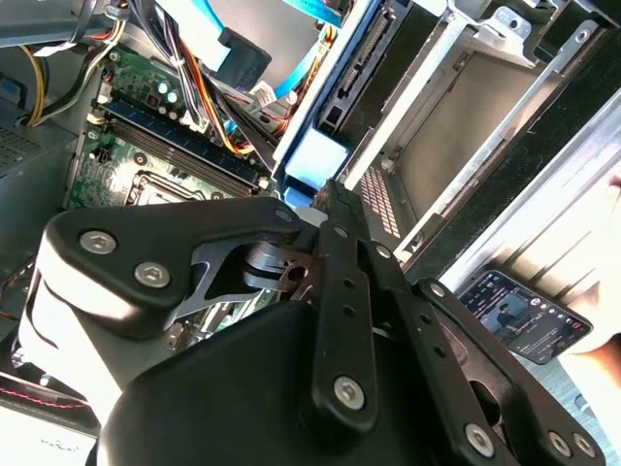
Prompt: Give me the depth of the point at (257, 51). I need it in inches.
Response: 4.5

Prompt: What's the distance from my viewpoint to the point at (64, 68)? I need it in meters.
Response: 0.314

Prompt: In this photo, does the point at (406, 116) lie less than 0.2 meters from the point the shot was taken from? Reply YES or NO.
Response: NO

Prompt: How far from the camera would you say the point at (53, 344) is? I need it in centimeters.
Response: 7.4

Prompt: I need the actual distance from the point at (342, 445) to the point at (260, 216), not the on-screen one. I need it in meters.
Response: 0.064

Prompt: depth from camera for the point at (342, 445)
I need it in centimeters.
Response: 6.0

